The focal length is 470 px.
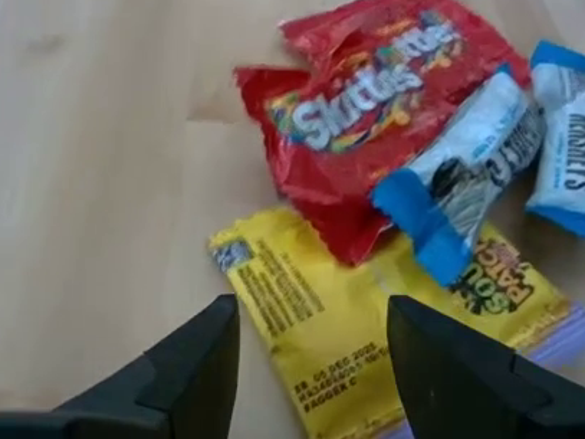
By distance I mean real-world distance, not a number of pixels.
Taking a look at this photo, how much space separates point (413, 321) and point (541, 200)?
0.080 m

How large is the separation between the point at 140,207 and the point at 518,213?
123 mm

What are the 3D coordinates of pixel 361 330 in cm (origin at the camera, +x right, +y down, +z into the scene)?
(1.7, 2.8, 11.6)

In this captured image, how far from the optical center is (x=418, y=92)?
16.2 centimetres

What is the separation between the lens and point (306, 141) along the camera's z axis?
137 millimetres

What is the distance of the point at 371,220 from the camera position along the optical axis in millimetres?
134

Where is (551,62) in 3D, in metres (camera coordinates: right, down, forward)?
(0.098, -0.059, 0.182)

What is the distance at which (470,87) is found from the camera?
18.1 centimetres

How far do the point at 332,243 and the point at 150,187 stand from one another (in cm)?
6.0

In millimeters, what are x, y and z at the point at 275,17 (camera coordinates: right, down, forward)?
(-8, -84, 197)

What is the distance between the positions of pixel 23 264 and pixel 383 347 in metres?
0.099

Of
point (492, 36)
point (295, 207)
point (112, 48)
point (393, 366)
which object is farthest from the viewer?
point (492, 36)

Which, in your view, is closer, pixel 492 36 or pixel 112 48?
pixel 112 48

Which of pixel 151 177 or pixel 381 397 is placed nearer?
pixel 381 397

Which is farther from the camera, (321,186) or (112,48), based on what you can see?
(112,48)

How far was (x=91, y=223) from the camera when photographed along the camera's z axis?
13.4cm

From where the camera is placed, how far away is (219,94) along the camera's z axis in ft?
0.555

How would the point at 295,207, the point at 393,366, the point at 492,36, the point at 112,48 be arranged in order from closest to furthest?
the point at 393,366 → the point at 295,207 → the point at 112,48 → the point at 492,36

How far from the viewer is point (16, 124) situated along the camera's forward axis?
0.488 ft

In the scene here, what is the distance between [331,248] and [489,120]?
63 millimetres

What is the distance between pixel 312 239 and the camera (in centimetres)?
13.2

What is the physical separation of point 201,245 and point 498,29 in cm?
17.0

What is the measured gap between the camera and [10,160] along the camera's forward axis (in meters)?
0.141
